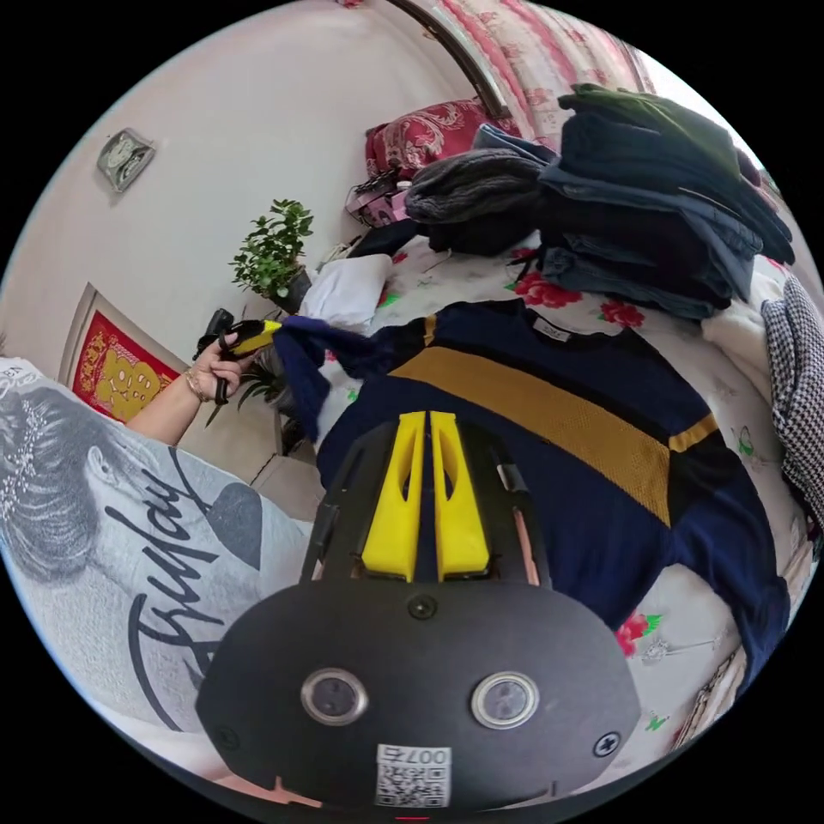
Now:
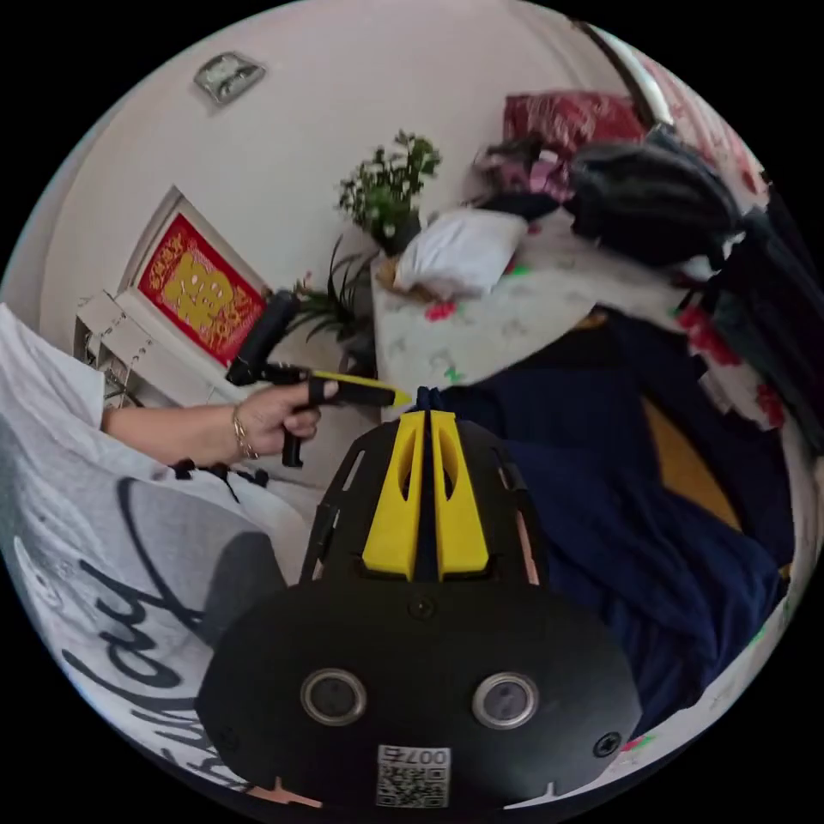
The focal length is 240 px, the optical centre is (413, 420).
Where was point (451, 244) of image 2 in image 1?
[332, 294]
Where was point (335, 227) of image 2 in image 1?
[238, 299]
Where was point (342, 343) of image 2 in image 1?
[270, 403]
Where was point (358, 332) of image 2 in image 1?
[282, 388]
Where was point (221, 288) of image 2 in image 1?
[148, 379]
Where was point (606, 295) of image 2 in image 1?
[456, 295]
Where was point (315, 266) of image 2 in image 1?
hidden
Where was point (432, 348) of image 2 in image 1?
[335, 381]
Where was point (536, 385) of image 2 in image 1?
[406, 381]
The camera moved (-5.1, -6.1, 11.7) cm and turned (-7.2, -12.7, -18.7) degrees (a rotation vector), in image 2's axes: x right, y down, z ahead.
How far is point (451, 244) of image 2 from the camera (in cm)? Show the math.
In image 1: (332, 294)
Lens distortion: too large to triangulate
Depth by eye ≈ 48.2 cm
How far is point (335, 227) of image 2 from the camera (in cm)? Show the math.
In image 1: (238, 299)
Lens distortion: too large to triangulate
Depth by eye ≈ 98.0 cm
